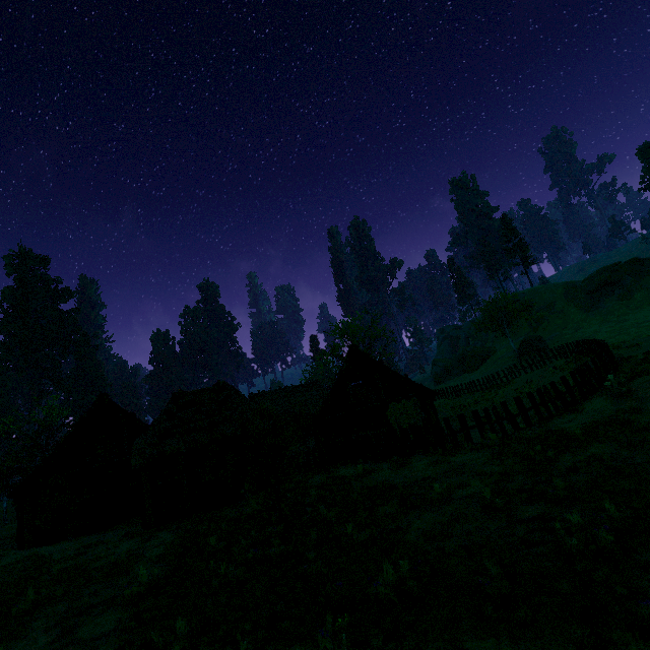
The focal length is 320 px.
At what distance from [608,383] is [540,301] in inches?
2154

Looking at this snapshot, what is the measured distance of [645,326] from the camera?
1475 inches

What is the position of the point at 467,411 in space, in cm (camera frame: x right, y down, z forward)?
(1371, 834, 3122)

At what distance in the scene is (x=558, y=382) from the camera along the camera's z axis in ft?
72.4

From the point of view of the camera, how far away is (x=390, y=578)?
507 cm

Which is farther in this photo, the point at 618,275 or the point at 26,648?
the point at 618,275

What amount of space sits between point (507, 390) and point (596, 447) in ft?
71.3

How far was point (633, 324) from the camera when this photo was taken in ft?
131

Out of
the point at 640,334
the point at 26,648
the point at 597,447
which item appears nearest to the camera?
the point at 26,648

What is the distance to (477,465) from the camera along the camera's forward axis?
10.4 meters

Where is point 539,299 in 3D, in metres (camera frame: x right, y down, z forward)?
(38.89, -4.69, 58.84)

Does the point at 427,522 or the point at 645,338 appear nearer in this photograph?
the point at 427,522

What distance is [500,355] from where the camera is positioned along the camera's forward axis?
54.8m

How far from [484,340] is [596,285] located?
20.9m

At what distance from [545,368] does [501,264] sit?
57.5 metres

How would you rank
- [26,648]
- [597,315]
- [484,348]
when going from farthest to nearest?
1. [484,348]
2. [597,315]
3. [26,648]

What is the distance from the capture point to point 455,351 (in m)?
75.2

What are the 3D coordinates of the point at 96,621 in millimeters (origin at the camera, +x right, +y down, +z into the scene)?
(-4733, 6145, 6746)

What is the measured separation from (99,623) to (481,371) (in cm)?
5770

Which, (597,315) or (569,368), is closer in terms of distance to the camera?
(569,368)

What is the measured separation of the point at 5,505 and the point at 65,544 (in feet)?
119

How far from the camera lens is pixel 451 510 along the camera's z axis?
25.5ft

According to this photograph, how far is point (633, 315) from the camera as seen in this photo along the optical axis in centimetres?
4341
